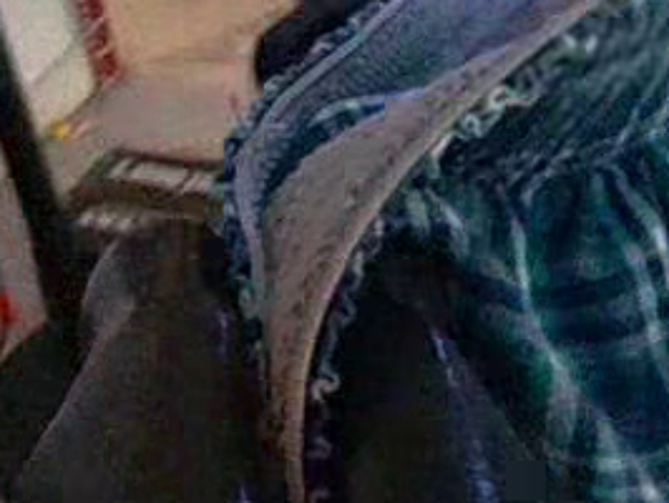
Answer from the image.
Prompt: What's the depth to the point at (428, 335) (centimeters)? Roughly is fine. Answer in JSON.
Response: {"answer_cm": 7}

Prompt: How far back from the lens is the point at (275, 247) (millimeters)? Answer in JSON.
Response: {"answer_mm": 79}

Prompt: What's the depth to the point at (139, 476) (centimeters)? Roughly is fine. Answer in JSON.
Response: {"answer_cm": 6}

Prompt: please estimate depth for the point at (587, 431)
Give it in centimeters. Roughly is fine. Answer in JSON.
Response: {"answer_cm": 10}

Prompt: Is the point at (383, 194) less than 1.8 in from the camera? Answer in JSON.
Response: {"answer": false}

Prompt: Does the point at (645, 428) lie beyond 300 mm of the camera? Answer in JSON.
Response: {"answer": false}

